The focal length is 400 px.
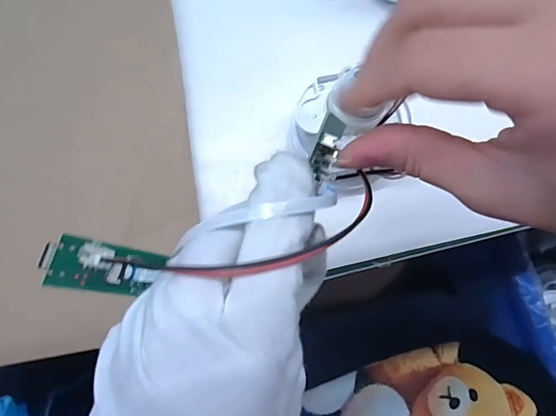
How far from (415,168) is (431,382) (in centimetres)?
24.5

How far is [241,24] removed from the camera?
27.6 centimetres

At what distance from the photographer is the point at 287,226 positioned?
0.12 metres

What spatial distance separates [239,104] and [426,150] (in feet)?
0.60

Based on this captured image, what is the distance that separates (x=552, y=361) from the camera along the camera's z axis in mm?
430

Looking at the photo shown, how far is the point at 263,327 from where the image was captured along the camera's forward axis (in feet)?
0.36

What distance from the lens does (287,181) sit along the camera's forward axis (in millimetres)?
126

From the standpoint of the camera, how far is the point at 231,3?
27.5cm

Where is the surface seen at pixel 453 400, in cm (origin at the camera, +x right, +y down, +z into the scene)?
(12.3, 13.4, 30.0)

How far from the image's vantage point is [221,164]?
0.28 m

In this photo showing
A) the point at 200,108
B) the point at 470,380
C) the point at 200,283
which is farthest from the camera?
the point at 470,380

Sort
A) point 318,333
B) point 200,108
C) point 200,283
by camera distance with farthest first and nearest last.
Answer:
point 318,333 > point 200,108 > point 200,283

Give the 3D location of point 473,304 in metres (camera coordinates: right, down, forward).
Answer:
(0.202, 0.098, 0.432)

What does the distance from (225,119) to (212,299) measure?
0.605 ft

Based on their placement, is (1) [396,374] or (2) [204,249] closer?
(2) [204,249]

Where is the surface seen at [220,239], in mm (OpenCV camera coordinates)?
(-18, 9, 121)

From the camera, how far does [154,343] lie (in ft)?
0.37

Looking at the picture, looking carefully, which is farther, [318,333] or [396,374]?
[318,333]

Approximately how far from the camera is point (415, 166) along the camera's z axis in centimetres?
12.4

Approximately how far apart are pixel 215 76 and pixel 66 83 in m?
0.21

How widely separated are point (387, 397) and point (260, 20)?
29.4cm
